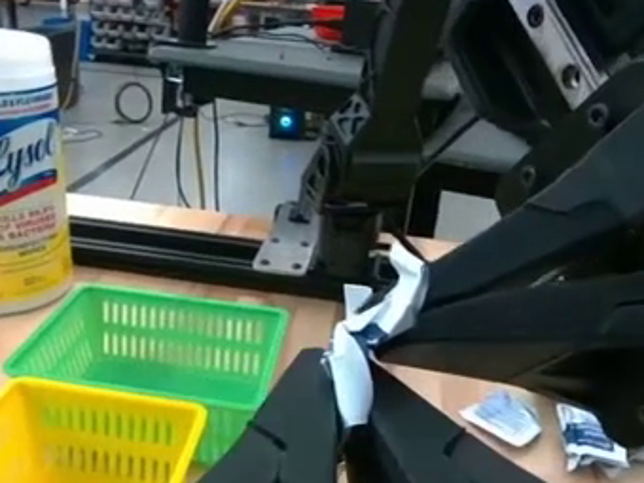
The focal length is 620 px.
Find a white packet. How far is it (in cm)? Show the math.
Position in the image: (504, 415)
Endpoints: (479, 401), (539, 434)
Apparent size = √((539 − 479)² + (434 − 401)²) = 68 px
Actual size ≈ 4.4 cm
Distance from the camera = focal length × actual size / apparent size = 620 × 4.4 / 68 = 40.1 cm
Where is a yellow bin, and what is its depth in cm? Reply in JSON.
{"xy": [67, 444], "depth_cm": 34.6}
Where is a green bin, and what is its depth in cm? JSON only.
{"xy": [125, 339], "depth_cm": 44.9}
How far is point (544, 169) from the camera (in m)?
0.148
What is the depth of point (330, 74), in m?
0.862
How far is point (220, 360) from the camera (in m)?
0.442
